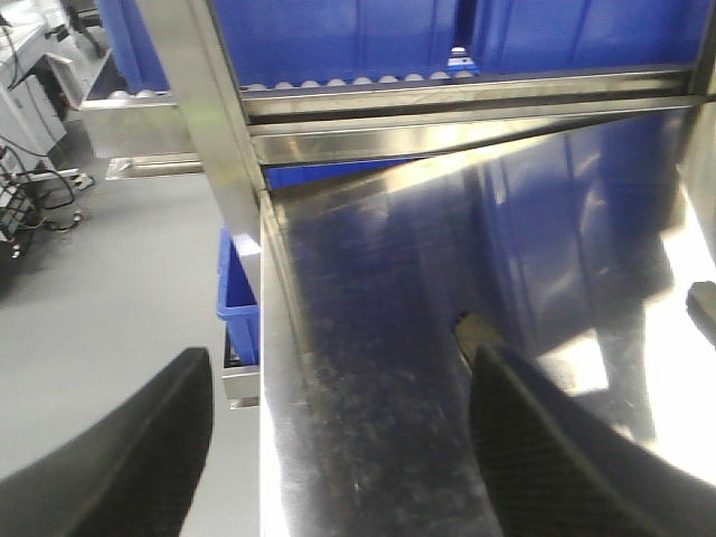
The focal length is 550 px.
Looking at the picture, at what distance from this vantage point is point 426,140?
26.95 inches

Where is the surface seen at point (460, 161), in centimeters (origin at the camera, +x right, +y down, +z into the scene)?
(13.8, -9.8, 66.4)

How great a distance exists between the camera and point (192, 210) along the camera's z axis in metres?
2.029

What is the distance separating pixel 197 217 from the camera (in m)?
1.996

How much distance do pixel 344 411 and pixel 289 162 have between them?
13.58 inches

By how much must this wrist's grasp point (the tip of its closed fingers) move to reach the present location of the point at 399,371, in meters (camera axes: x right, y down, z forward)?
(0.044, 0.075, 0.329)

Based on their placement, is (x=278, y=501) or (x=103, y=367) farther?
(x=103, y=367)

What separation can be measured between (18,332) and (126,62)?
53.41 inches

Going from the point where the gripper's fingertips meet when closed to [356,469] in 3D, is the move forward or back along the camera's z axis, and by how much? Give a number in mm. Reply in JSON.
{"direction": "forward", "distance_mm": 270}

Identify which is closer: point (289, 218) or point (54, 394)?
point (289, 218)

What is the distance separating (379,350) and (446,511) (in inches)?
5.55

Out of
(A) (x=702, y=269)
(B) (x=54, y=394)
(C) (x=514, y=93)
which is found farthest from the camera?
(B) (x=54, y=394)

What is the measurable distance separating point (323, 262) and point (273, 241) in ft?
0.235

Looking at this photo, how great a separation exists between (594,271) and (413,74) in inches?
15.55

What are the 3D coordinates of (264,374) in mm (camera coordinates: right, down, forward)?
(-68, 110, 466)

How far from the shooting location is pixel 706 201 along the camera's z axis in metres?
0.556

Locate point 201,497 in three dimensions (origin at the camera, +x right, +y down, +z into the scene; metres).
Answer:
(-0.317, 0.563, 1.235)

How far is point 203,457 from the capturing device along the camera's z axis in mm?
112

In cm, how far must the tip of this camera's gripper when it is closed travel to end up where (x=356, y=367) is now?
34.6

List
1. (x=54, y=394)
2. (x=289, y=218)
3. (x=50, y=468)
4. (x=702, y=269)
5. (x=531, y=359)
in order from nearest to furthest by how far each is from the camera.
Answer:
(x=50, y=468), (x=531, y=359), (x=702, y=269), (x=289, y=218), (x=54, y=394)

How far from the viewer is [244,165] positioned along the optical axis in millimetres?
656

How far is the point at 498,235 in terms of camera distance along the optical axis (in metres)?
0.559

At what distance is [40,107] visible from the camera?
2.374m

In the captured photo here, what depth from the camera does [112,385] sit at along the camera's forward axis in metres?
1.502

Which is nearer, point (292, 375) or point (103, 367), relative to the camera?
point (292, 375)

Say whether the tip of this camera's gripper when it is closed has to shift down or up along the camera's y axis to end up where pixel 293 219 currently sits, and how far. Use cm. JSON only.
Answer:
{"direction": "up", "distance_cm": 5.7}

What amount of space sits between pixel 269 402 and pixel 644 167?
473 mm
